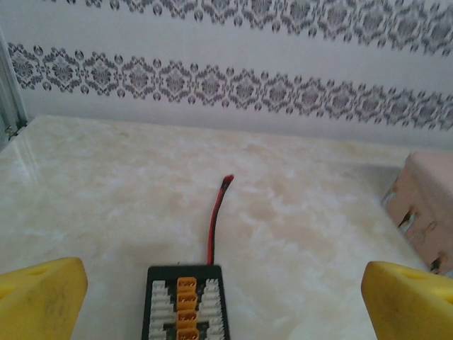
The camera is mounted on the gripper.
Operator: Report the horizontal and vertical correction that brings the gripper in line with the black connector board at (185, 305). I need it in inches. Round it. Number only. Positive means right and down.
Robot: (-1, 5)
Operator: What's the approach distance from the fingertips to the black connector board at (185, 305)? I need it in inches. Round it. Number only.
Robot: 3
